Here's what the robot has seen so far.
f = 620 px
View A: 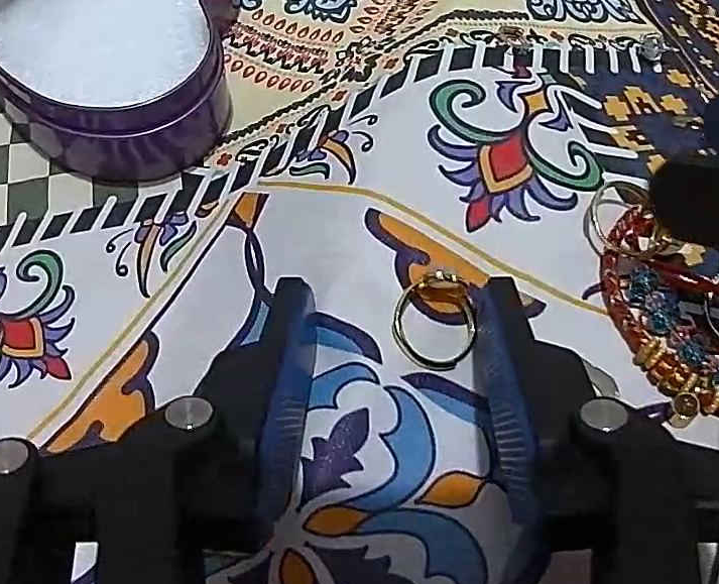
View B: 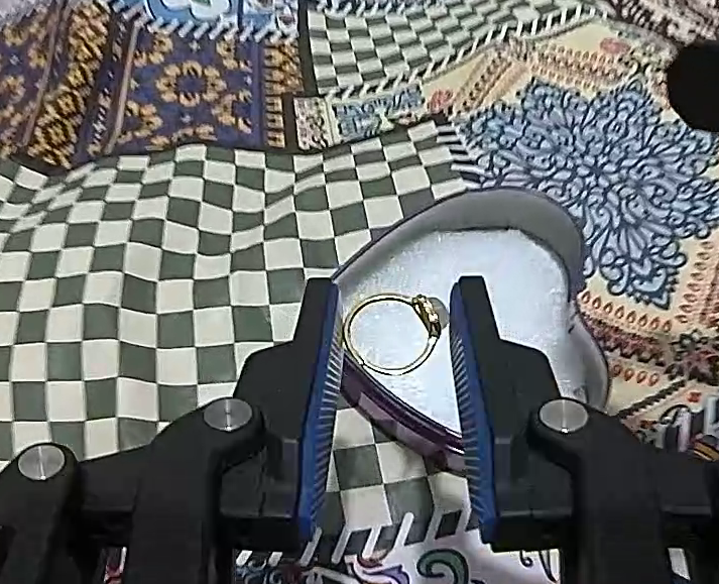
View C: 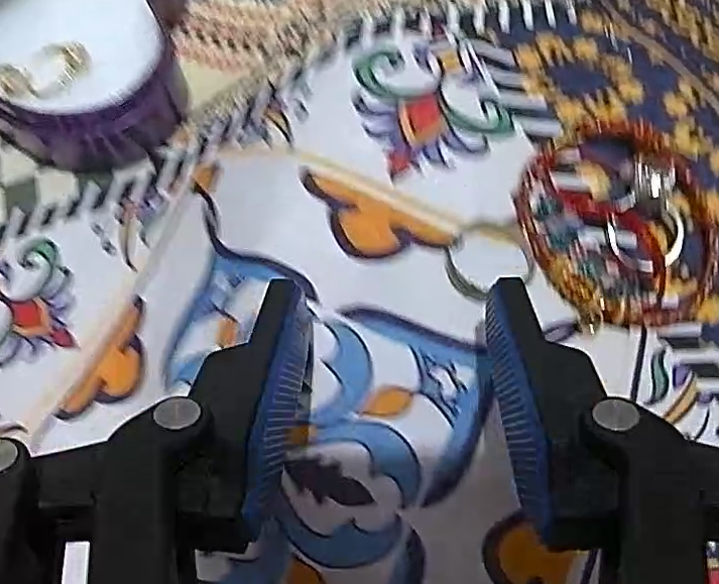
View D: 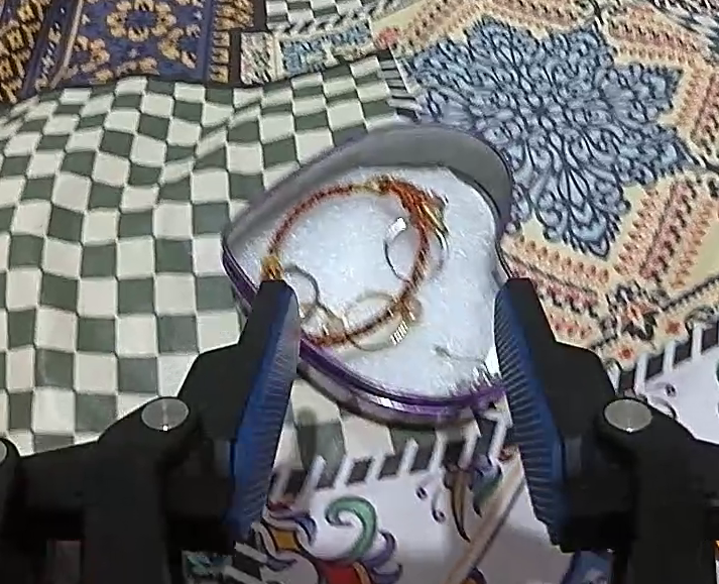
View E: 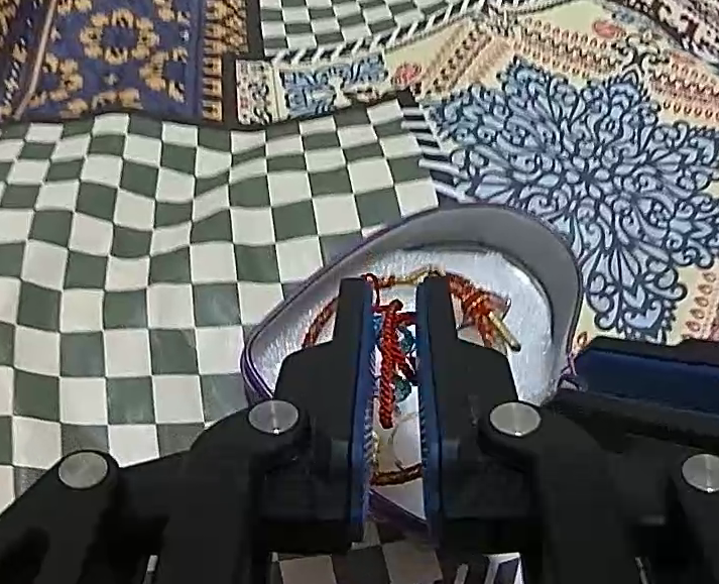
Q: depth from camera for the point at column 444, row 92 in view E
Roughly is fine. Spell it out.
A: Twenty-five centimetres.
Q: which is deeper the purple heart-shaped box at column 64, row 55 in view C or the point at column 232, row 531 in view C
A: The purple heart-shaped box at column 64, row 55 in view C.
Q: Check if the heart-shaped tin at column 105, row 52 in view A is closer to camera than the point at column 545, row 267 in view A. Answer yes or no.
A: No.
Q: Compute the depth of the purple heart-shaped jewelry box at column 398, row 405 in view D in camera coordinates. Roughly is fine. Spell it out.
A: Eighteen centimetres.
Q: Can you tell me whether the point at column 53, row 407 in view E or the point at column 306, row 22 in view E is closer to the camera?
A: The point at column 53, row 407 in view E.
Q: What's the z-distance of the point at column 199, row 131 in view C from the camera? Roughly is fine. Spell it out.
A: Twenty centimetres.
